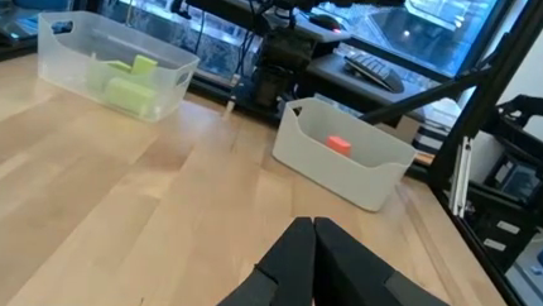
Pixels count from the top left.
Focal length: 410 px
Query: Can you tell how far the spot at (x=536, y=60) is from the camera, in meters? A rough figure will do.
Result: 2.84 m
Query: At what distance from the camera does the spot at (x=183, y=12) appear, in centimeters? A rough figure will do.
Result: 126 cm
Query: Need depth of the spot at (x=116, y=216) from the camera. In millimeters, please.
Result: 370 mm
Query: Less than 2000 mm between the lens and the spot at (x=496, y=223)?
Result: yes
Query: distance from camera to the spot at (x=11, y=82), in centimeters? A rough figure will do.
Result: 53 cm
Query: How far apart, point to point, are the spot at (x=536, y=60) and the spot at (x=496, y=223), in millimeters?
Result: 2582 mm
